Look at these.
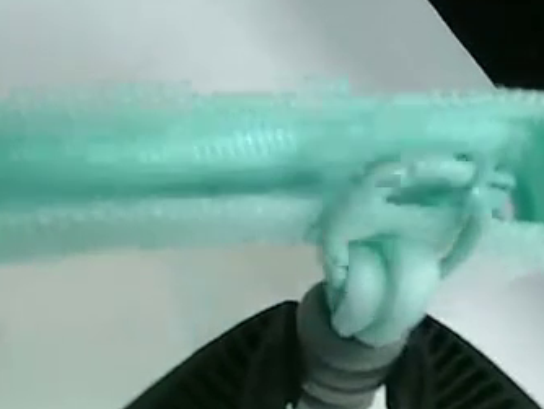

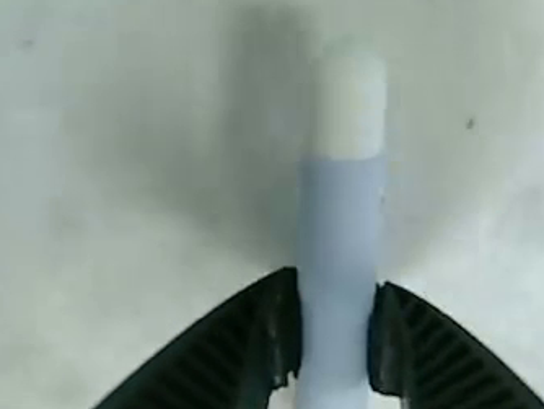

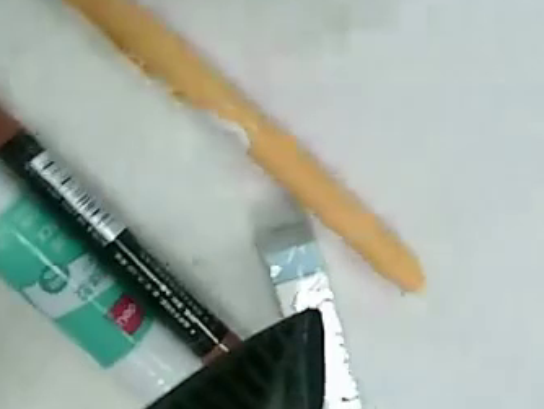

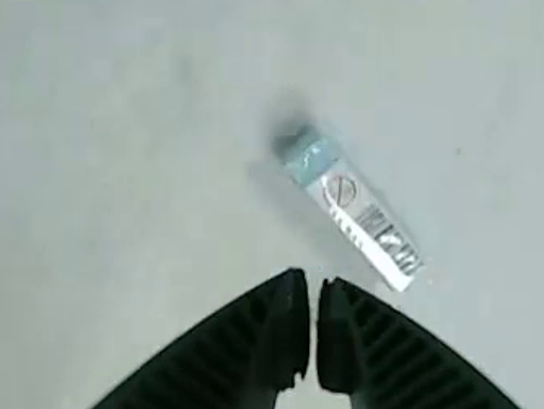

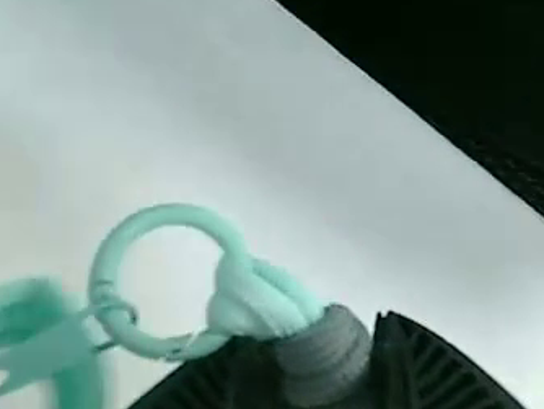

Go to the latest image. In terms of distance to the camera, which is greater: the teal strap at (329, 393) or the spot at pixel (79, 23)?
The spot at pixel (79, 23).
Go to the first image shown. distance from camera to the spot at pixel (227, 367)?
Approximately 11.4 centimetres.
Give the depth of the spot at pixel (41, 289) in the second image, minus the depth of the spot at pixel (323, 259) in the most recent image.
-23.7 centimetres.
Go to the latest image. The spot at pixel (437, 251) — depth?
Approximately 39.2 centimetres.
